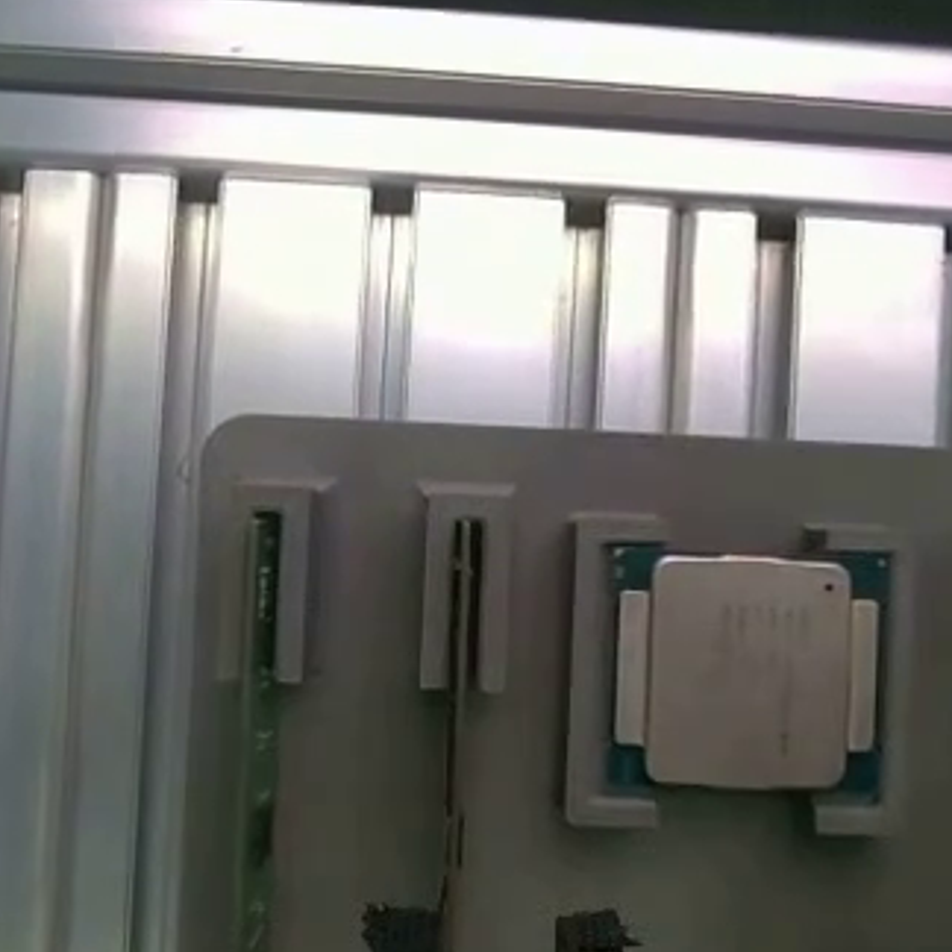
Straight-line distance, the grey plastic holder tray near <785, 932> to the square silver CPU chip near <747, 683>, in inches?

~2.1 inches

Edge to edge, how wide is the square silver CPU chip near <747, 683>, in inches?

~1.5 inches

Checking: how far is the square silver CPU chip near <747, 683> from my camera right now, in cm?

~21.5 centimetres

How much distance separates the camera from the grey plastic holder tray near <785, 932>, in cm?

~22.7 centimetres

